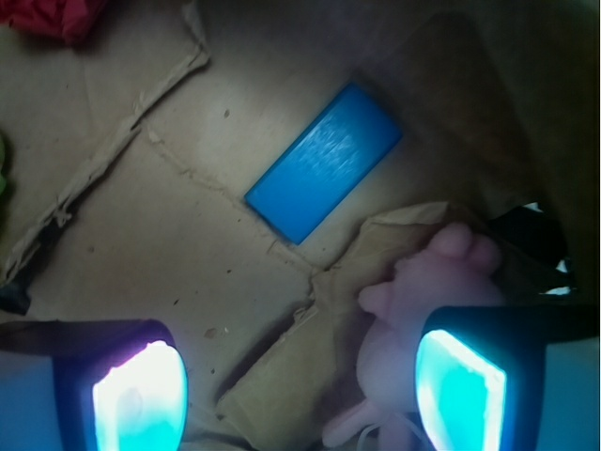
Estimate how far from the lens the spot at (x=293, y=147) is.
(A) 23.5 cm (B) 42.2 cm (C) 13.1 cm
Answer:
C
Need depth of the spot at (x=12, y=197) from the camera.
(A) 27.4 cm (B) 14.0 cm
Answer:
B
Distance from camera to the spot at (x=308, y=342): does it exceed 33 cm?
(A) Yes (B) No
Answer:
B
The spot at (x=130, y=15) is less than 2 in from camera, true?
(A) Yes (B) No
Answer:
B
